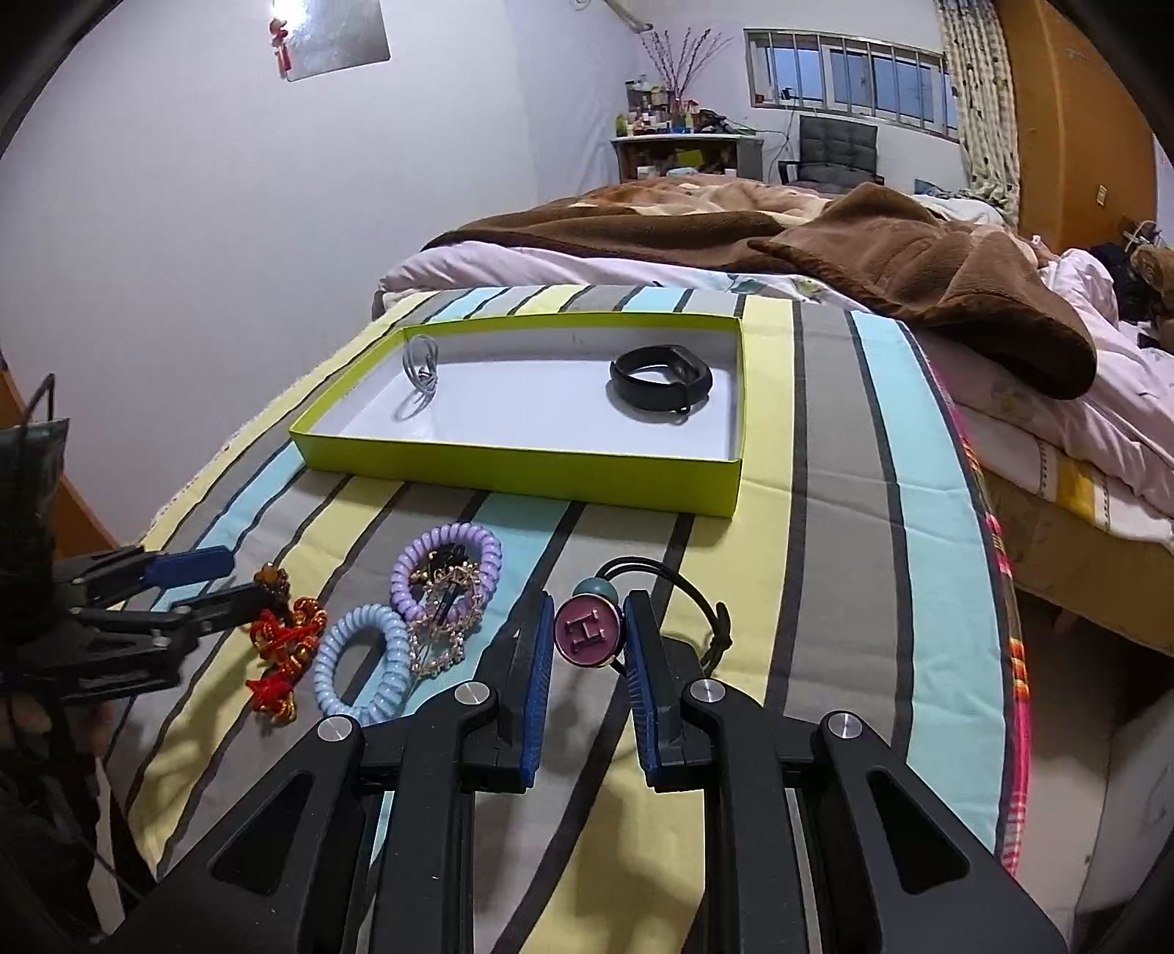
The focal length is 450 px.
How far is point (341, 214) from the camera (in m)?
1.053
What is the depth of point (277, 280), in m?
0.987
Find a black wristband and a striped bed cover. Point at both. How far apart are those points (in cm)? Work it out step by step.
Black wristband: pixel (679, 395), depth ≈ 24.6 cm
Striped bed cover: pixel (858, 568), depth ≈ 16.4 cm
Difference in the image plane ≈ 10.6 cm
Depth difference = 24.6 − 16.4 = 8.2 cm
Total distance = √(difference in the image plane² + depth difference²) = √(10.6² + 8.2²) = 13.4 cm
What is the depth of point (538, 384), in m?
0.298
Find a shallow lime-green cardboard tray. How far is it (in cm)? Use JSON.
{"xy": [682, 485], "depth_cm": 19.0}
